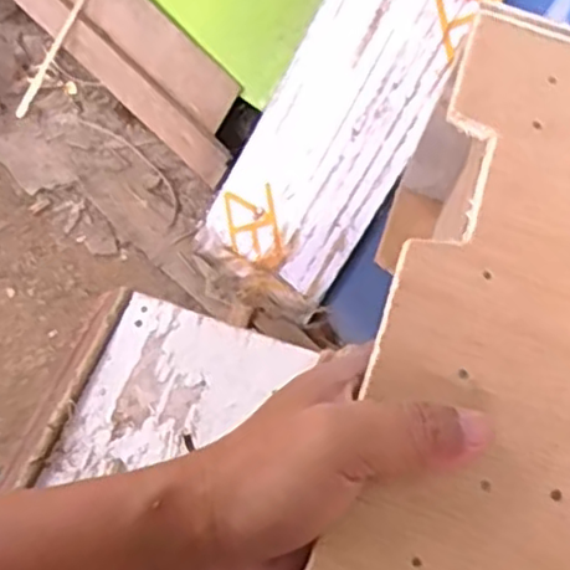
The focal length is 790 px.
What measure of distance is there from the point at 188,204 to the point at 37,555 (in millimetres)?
728

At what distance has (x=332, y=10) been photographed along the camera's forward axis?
0.86 m

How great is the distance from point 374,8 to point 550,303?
0.60m

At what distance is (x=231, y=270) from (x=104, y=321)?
373 millimetres

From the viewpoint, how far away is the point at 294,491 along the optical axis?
26.2 centimetres

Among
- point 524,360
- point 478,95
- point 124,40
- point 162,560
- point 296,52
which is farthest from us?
point 124,40

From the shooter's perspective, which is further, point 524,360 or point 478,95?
point 478,95

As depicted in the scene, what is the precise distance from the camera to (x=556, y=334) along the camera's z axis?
30.7 cm

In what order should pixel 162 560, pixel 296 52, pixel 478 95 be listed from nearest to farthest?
1. pixel 162 560
2. pixel 478 95
3. pixel 296 52

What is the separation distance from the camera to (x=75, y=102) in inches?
41.34

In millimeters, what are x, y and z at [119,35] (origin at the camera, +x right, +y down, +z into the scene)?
(-210, -315, 1007)

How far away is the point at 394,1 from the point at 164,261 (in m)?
0.37

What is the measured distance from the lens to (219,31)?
93.9cm

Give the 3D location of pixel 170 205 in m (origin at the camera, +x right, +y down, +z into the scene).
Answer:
(-0.141, -0.096, 0.966)

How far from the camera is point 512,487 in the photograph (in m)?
0.28

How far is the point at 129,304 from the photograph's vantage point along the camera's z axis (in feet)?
1.78

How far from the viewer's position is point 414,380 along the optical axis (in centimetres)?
29.4

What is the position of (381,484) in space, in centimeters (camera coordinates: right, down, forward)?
(3.4, 7.1, 27.7)

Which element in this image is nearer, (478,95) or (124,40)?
(478,95)

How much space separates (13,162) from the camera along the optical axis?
99.9cm

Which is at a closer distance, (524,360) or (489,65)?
(524,360)

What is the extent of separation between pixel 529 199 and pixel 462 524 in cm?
13.5

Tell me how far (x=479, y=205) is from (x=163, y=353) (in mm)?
269
